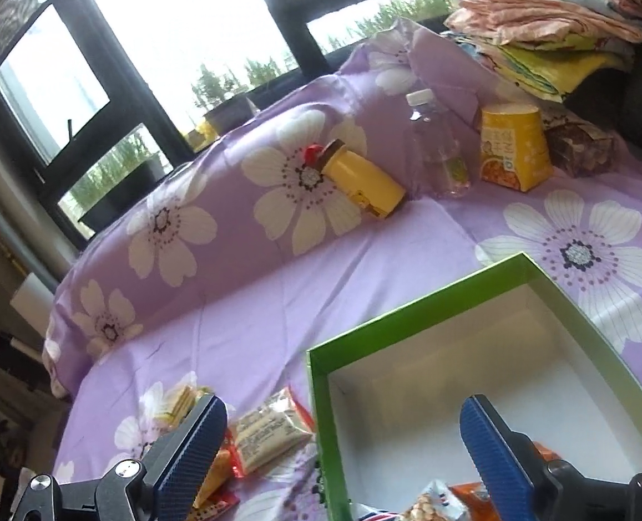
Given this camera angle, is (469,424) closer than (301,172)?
Yes

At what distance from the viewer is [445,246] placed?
1.287ft

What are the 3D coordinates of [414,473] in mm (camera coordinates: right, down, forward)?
(70, 160, 216)

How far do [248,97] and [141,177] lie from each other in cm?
53.3

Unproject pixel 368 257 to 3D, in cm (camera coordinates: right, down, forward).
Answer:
(6.3, -0.4, 45.4)

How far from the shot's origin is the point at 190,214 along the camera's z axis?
60.1 centimetres

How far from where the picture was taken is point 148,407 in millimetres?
438

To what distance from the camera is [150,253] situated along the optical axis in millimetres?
629

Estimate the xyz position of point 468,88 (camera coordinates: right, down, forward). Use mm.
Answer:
(215, -270, 440)

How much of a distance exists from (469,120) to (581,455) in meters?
0.47

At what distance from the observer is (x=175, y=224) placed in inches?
23.93

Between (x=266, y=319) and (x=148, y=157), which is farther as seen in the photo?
(x=148, y=157)

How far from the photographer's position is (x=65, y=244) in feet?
3.99

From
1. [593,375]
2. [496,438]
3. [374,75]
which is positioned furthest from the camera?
[374,75]

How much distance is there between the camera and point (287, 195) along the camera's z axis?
0.57 metres

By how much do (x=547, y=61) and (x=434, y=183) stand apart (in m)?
0.30

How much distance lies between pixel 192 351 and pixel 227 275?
0.16 metres

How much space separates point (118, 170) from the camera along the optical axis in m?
1.23

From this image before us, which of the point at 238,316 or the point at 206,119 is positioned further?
the point at 206,119

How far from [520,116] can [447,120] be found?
0.11m

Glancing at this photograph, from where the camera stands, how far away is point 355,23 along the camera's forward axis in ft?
3.38

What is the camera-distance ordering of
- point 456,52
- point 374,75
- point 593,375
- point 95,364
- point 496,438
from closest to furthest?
point 496,438 → point 593,375 → point 456,52 → point 374,75 → point 95,364

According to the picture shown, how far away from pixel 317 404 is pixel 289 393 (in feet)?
0.35
